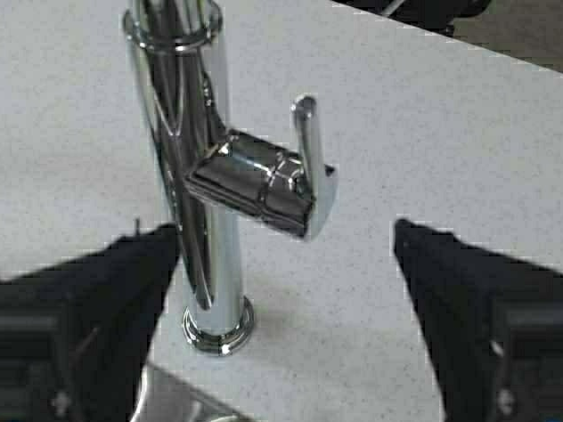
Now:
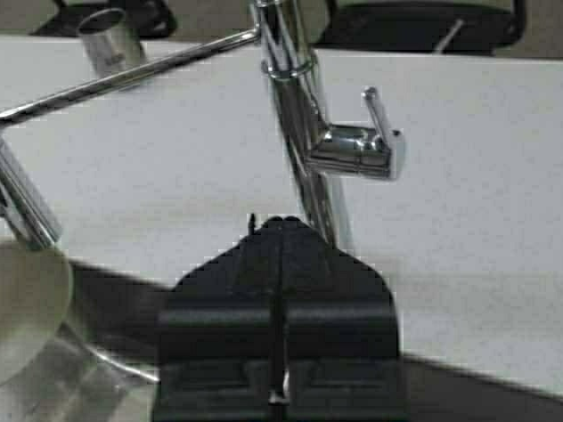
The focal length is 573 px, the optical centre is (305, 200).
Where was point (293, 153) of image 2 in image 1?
[163, 164]
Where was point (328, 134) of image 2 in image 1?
[224, 148]
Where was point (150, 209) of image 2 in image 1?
out of view
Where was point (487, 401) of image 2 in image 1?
out of view
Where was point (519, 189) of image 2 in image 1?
[464, 226]
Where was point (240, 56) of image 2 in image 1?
out of view
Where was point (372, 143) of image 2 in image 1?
[290, 180]
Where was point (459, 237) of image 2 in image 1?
[380, 278]
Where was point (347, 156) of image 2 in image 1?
[248, 189]
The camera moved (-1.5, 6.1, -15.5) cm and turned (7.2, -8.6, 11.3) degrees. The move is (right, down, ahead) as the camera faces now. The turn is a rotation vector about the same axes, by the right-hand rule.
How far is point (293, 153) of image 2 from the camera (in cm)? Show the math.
In image 1: (163, 164)
Lens distortion: small
With the camera's turn undone = (163, 164) rotated by (-7.2, 8.6, -11.3) degrees = (254, 255)
Parallax in y = 255 − 153 = 102 px
Pixels from centre = 255 − 200 = 55 px
Depth = (focal length × move down − pixels from centre × move ahead) / parallax = (573 × 6.1 − 55 × (-15.5)) / 102 = (3495.3 − (-852.5)) / 102 = 4347.8 / 102 = 42.6 cm
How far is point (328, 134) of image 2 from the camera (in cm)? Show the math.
In image 1: (224, 148)
Lens distortion: small
With the camera's turn undone = (224, 148) rotated by (-7.2, 8.6, -11.3) degrees = (309, 228)
Parallax in y = 228 − 134 = 94 px
Pixels from centre = 228 − 200 = 28 px
Depth = (focal length × move down − pixels from centre × move ahead) / parallax = (573 × 6.1 − 28 × (-15.5)) / 94 = (3495.3 − (-434)) / 94 = 3929.3 / 94 = 41.8 cm
